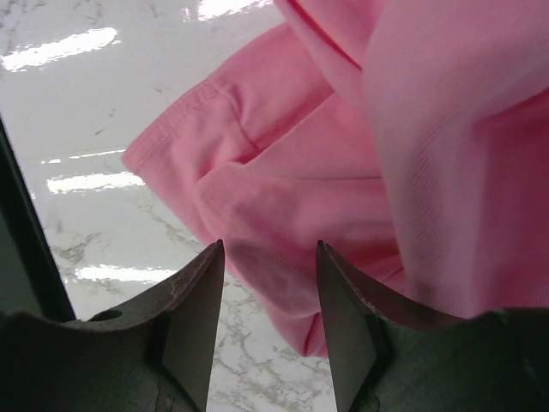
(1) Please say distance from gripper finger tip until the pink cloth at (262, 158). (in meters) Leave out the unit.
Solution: 0.042
